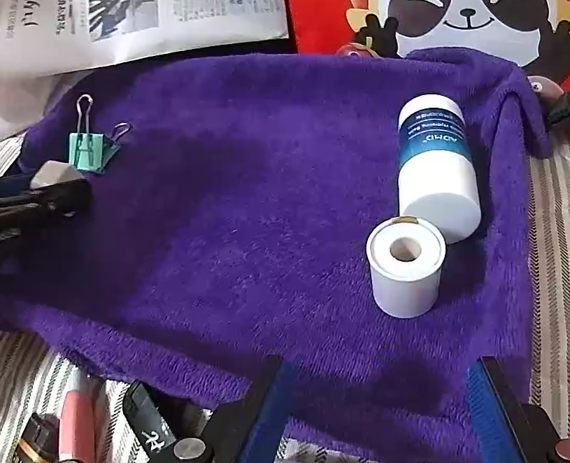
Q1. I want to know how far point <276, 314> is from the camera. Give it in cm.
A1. 18.7

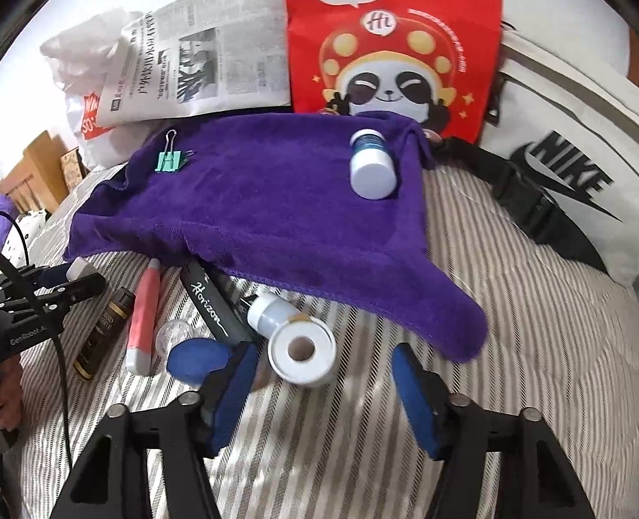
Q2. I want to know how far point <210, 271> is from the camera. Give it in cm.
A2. 16.6

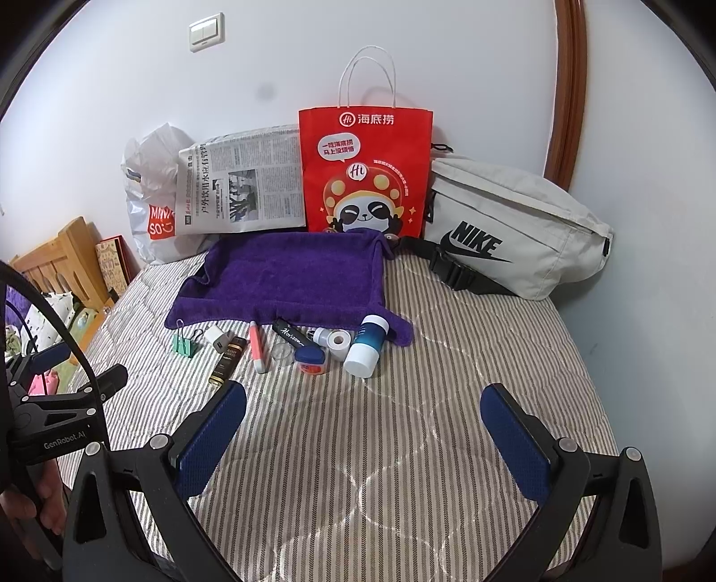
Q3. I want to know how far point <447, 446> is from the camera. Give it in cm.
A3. 25.8

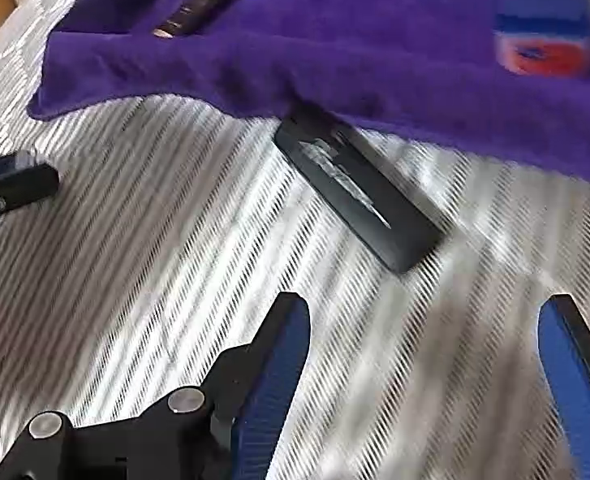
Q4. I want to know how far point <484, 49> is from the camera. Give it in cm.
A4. 18.1

